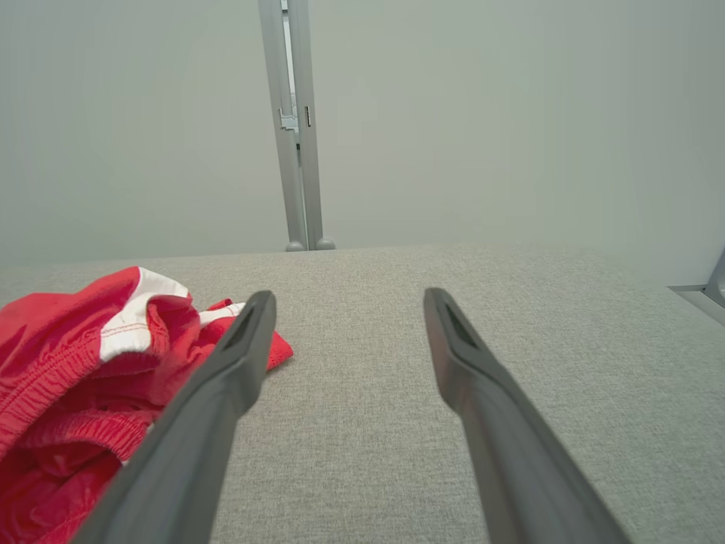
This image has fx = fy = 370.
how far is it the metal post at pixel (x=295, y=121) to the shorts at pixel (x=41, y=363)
Around 61.1 cm.
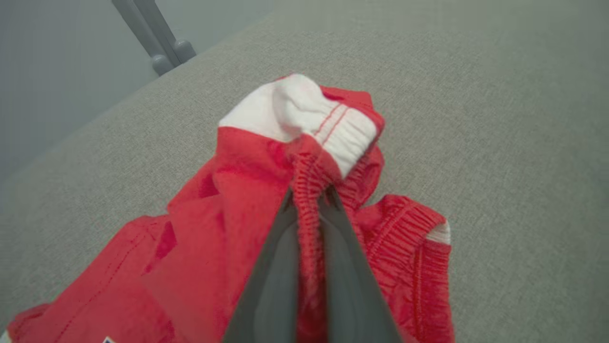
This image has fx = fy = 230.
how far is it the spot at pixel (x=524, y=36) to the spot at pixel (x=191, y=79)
Around 38.9 cm.
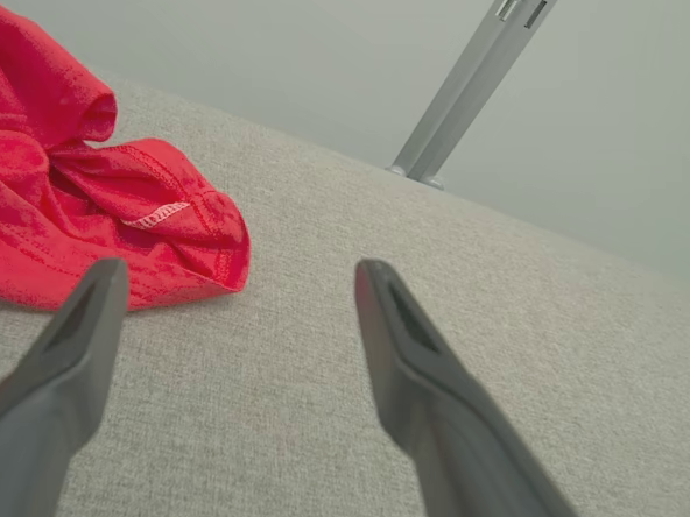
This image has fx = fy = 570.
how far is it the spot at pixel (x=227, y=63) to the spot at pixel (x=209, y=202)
Around 51.2 cm.
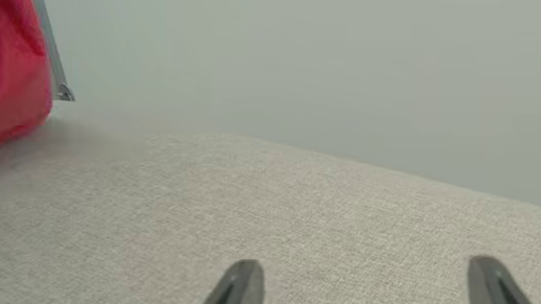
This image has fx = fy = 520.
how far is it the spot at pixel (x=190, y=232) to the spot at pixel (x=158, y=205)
Around 4.2 cm.
